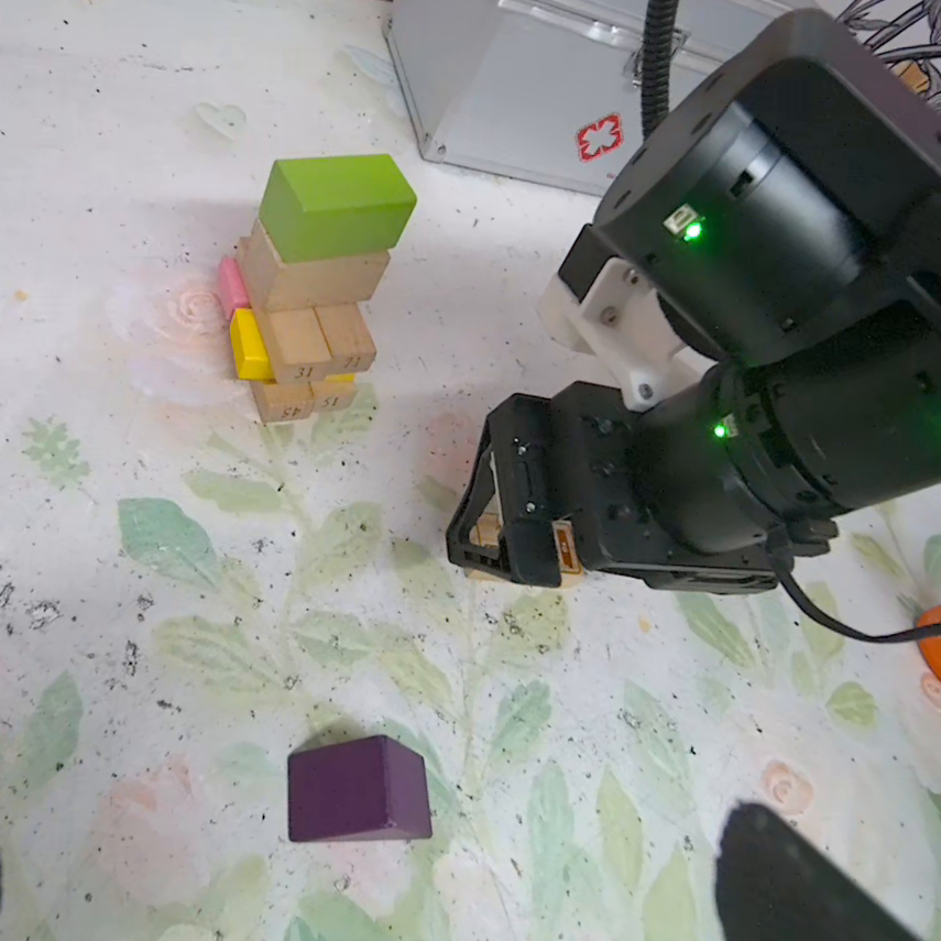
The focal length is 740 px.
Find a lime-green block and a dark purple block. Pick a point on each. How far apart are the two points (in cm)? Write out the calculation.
Lime-green block: at (335, 206), depth: about 31.2 cm
Dark purple block: at (357, 784), depth: about 27.1 cm
Difference across the image: about 20.9 cm
Depth difference = 31.2 - 27.1 = 4.1 cm
Straight-line distance = sqrt(difference across the image^2 + depth difference^2) = sqrt(20.9^2 + 4.1^2) = 21.3 cm
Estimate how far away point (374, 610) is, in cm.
33.6
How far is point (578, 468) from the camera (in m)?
0.27
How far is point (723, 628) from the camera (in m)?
0.40
